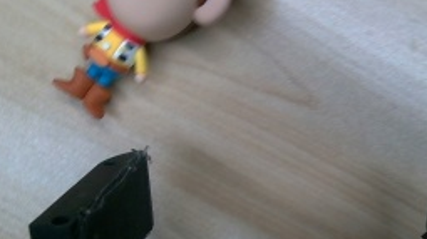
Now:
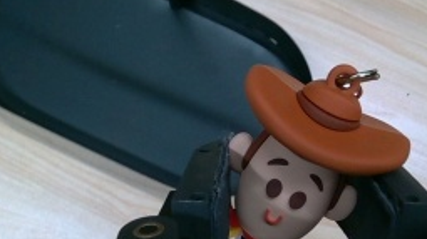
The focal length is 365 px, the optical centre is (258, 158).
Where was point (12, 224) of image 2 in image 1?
out of view
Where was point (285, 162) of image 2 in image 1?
moved
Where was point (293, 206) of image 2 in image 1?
moved
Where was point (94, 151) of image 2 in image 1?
out of view
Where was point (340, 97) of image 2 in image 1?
moved
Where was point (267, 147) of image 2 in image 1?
moved
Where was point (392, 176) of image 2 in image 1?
on the gripper
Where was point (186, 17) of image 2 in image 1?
out of view
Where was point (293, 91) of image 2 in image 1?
moved
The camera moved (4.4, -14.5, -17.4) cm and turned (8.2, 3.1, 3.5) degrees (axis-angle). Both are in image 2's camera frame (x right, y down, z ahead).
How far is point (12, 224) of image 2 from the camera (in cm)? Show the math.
Match in image 1: out of view, so can't triangulate
Depth by eye ≈ 28.8 cm
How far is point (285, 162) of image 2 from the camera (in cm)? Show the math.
Match in image 1: it moved, so can't triangulate
Depth by eye ≈ 9.0 cm
